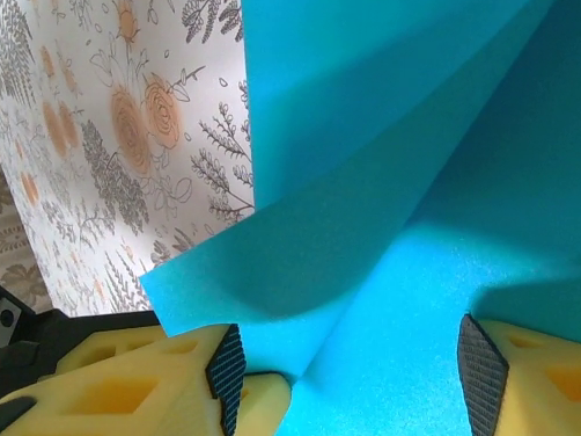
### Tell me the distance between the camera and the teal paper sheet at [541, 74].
2.7 inches

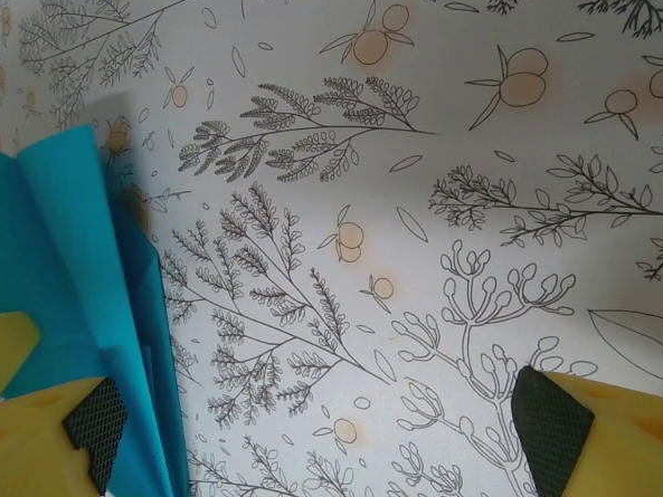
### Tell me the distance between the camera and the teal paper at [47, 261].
8.1 inches

